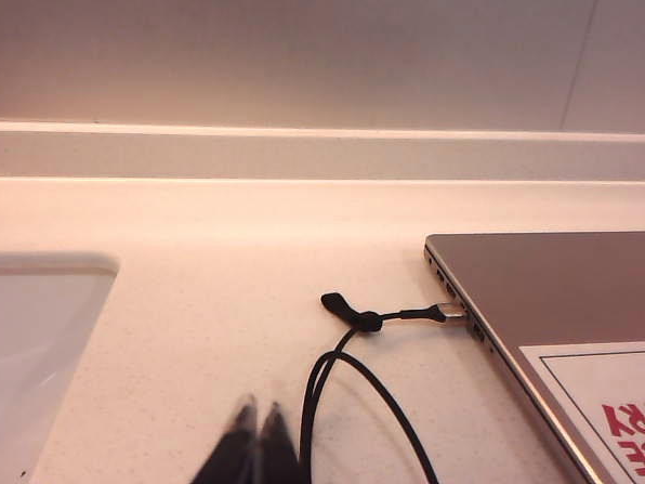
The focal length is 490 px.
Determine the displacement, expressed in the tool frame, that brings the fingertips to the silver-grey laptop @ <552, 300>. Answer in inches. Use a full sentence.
Using the gripper's own axes, the move from the fingertips to the silver-grey laptop @ <552, 300> is 6.3 inches right, 4.3 inches down and 7.2 inches forward.
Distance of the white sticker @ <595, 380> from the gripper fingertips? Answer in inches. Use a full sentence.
The white sticker @ <595, 380> is located 8.5 inches from the end effector's fingertips.
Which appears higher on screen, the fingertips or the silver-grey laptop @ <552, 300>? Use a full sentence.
In the picture, the silver-grey laptop @ <552, 300> appears higher than the fingertips.
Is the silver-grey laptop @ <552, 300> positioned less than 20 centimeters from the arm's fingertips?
no
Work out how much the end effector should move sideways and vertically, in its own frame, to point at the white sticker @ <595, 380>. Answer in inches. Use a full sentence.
To line the gripper up with the white sticker @ <595, 380> in its own frame, it should move 5.9 inches right and 4.2 inches down.
